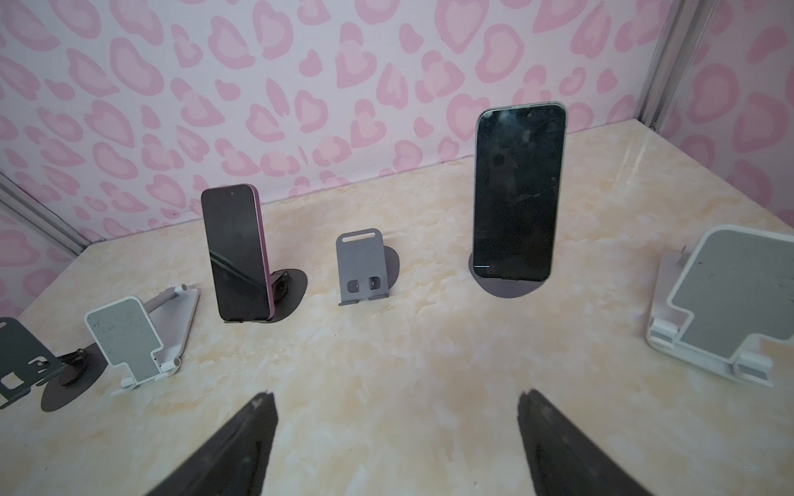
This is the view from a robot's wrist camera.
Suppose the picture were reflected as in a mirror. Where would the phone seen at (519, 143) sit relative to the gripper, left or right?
left
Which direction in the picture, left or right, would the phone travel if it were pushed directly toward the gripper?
left
